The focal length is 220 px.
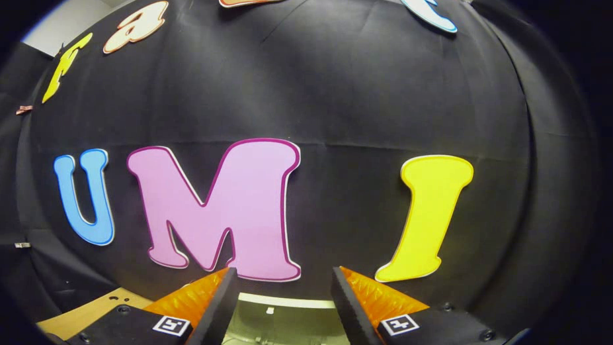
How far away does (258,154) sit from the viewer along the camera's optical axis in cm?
31.8

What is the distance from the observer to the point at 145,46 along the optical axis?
287 millimetres

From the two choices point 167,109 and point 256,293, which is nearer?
point 167,109

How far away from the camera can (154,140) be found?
1.033 feet

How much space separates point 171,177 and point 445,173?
0.48m

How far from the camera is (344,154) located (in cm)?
31.9

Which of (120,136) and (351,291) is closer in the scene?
(351,291)

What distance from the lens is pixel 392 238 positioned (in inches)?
13.47

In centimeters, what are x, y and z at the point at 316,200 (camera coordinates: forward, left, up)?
(33.1, -1.6, -4.9)

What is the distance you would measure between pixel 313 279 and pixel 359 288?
11.87 inches

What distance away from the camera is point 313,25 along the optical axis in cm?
29.5

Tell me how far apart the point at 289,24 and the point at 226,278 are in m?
0.43

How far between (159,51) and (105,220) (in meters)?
0.47

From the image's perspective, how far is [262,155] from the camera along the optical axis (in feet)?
1.04

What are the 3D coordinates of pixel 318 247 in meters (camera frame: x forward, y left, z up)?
(0.346, -0.023, -0.146)

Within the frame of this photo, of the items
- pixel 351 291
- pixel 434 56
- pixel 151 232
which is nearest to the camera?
pixel 351 291

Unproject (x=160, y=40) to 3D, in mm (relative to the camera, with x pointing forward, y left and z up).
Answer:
(290, 308, 343)

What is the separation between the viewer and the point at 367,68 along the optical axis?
0.988ft

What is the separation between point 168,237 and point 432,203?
50.7 centimetres

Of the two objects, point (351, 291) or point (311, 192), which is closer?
point (351, 291)

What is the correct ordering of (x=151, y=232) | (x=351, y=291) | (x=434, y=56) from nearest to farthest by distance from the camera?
1. (x=351, y=291)
2. (x=434, y=56)
3. (x=151, y=232)

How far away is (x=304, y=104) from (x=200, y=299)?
0.31 metres

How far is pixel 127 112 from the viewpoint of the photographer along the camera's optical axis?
0.30 m
